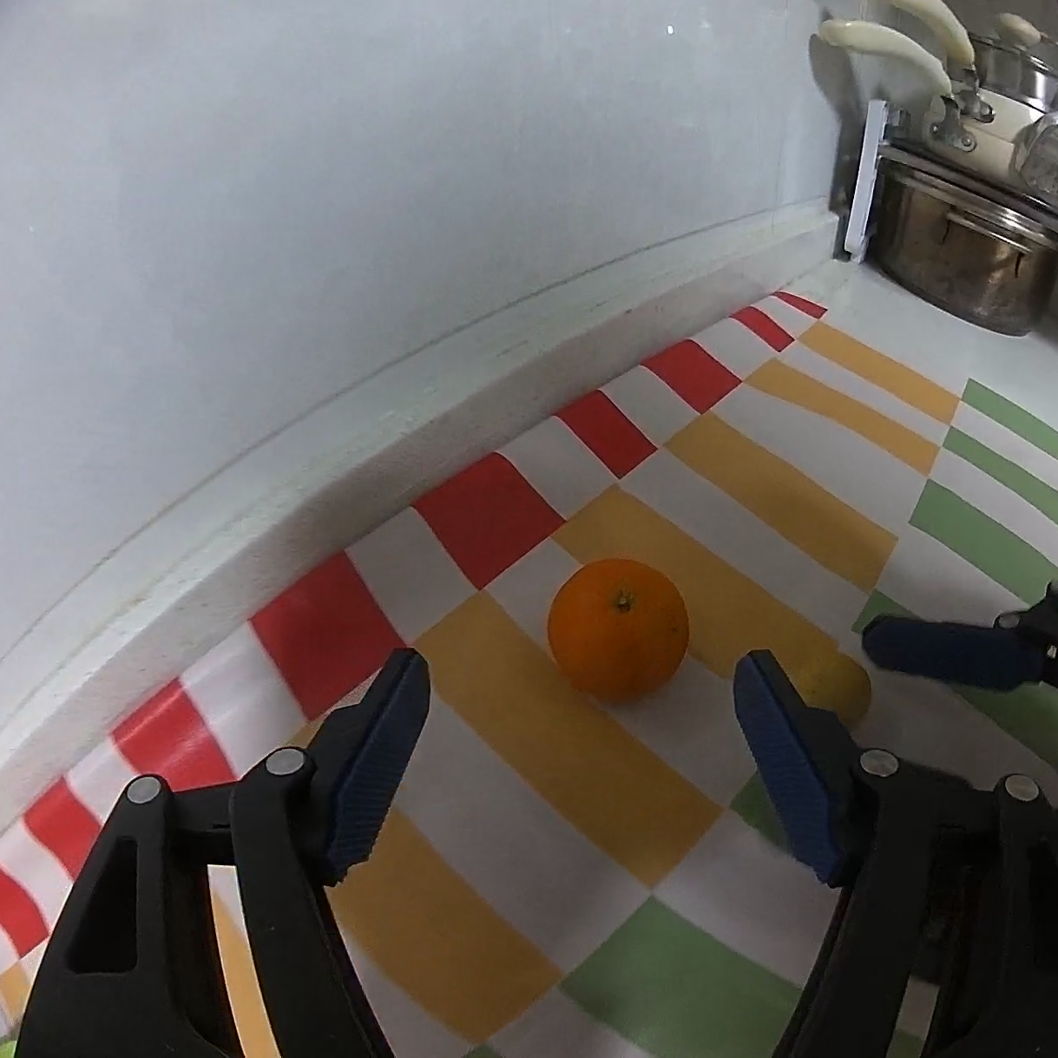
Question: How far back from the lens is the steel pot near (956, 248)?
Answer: About 32.2 centimeters.

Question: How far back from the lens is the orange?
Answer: About 14.1 centimeters.

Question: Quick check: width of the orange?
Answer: I'd put it at 4.0 centimeters.

